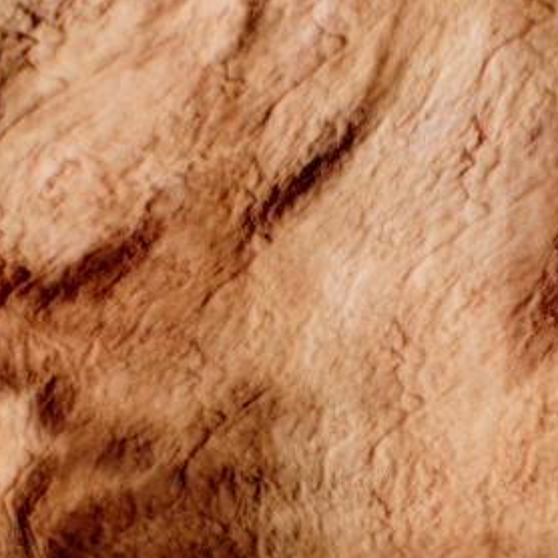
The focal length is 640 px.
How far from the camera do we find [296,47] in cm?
317

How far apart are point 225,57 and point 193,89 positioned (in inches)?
8.1

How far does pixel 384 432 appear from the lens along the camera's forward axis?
9.66ft

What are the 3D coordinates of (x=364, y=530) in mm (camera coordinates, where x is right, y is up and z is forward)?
(414, -1228, 2935)

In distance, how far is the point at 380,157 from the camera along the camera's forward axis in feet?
9.80

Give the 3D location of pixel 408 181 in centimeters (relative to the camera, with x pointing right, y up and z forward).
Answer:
(59, 41, 292)

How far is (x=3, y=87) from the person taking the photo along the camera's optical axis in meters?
3.40

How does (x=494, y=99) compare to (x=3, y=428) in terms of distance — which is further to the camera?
(x=3, y=428)

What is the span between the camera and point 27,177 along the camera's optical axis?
331 centimetres

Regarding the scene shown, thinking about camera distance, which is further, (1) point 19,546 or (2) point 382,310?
(1) point 19,546

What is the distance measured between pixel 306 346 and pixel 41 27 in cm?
189

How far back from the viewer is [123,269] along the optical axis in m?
3.17

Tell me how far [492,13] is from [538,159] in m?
0.65

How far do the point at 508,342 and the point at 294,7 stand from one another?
1788 mm

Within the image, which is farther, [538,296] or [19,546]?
[19,546]

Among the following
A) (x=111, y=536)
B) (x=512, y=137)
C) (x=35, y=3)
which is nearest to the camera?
(x=512, y=137)

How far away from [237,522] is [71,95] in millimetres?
2160

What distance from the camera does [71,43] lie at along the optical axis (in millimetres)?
3376

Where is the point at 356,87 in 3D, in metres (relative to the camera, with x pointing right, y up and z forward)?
(0.37, 0.83, 3.07)

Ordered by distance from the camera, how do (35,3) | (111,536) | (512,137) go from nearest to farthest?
1. (512,137)
2. (111,536)
3. (35,3)

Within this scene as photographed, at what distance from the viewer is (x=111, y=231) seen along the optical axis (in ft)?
10.5

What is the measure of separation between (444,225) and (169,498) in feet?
6.02

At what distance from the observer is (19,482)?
3.15m
